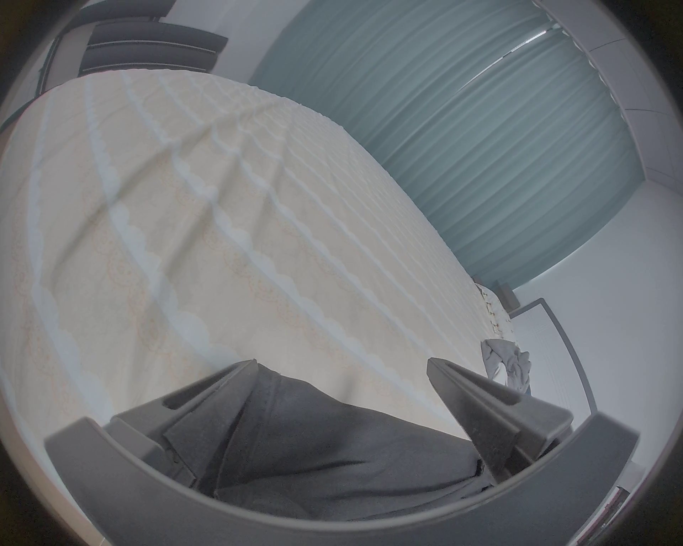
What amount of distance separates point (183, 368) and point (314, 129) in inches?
26.86

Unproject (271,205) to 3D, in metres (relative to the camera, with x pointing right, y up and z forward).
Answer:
(-0.077, 0.075, 0.193)

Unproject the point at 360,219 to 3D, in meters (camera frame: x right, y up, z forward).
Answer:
(0.038, 0.099, 0.333)

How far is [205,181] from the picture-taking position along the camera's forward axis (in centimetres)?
14.4

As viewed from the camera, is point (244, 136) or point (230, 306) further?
point (244, 136)

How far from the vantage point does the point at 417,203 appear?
1.359 m

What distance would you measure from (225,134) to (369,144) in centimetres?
137.0

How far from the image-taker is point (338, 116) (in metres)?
1.197

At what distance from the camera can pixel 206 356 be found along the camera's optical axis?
8.9cm

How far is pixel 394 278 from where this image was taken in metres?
0.302

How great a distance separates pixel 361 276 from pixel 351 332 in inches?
3.36

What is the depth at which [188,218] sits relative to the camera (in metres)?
0.118

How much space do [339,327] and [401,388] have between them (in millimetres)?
103

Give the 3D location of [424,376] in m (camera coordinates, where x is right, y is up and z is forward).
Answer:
(0.114, -0.141, 0.217)

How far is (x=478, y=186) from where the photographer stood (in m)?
1.117

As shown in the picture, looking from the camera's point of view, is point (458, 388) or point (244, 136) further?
point (244, 136)

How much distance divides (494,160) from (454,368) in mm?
1658

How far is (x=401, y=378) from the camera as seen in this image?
0.616 feet

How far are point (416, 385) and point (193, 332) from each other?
236 mm

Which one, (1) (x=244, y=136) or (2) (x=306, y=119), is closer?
(1) (x=244, y=136)

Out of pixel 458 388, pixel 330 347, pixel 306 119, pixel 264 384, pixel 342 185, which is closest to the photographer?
pixel 458 388

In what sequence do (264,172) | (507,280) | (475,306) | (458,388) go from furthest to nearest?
(507,280)
(475,306)
(264,172)
(458,388)

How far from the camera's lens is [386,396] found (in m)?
0.160
